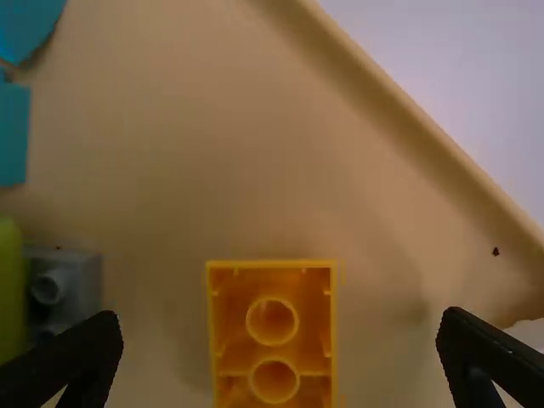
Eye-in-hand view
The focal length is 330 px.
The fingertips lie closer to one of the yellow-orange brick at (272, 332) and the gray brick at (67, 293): the yellow-orange brick.
